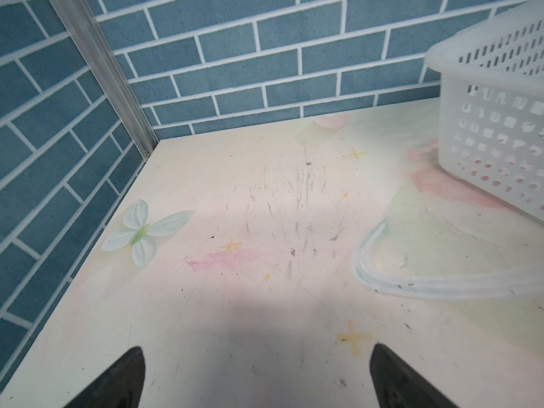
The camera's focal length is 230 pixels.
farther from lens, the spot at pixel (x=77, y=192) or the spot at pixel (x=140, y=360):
The spot at pixel (x=77, y=192).
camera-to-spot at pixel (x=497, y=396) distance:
13.9 cm.
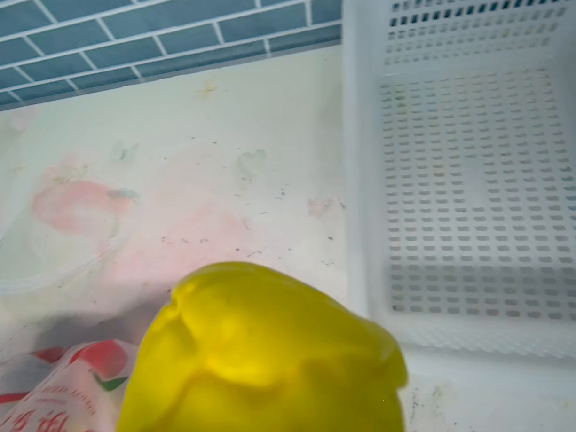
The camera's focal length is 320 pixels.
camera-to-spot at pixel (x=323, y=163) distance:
41.1 cm.
